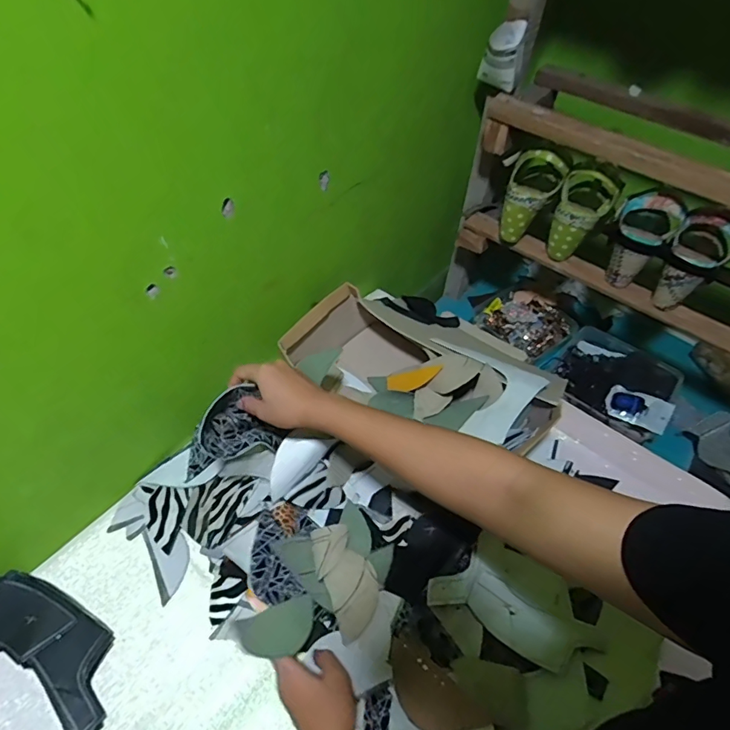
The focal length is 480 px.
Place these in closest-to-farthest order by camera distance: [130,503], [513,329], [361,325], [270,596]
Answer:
[270,596] < [130,503] < [361,325] < [513,329]

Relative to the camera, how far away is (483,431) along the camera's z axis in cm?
60.7

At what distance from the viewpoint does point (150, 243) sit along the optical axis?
45.3cm

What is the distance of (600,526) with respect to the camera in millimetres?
324

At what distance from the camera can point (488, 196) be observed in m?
0.901

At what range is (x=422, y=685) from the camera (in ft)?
1.601

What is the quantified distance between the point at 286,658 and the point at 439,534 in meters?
0.203

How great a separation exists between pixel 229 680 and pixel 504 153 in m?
0.808

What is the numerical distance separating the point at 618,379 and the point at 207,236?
0.756 meters

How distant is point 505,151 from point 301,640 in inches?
28.84

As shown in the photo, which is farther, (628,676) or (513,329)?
(513,329)

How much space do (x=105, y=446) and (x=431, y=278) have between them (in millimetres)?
707

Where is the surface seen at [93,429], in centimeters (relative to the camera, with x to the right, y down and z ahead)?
(-29.8, 7.1, 52.7)

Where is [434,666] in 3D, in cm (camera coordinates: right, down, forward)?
(7.2, 31.3, 49.7)

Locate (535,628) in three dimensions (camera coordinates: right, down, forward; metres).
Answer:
(0.187, 0.291, 0.528)

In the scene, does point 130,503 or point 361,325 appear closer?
point 130,503

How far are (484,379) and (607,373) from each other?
0.384 m

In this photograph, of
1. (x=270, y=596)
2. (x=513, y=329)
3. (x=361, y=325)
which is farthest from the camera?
(x=513, y=329)

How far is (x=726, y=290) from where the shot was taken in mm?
817

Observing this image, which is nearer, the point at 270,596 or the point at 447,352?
the point at 270,596

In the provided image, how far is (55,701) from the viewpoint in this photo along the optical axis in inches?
18.46

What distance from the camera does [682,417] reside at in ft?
2.889

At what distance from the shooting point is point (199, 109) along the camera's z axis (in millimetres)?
427
